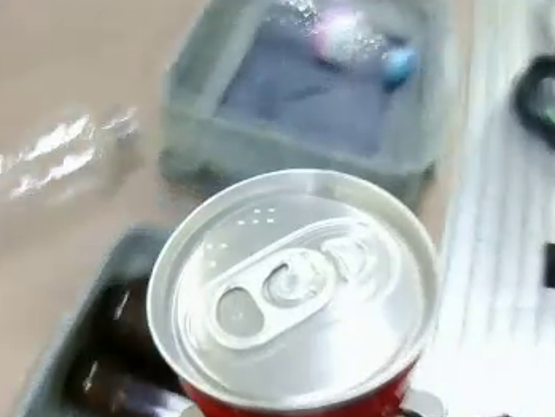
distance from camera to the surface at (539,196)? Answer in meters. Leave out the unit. 0.693
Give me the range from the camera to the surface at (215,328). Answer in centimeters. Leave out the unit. 8.6
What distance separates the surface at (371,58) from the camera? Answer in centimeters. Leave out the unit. 59.2
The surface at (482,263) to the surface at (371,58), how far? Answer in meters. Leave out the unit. 0.266
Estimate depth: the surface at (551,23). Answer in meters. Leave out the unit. 0.823
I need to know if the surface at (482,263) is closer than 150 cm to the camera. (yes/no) yes
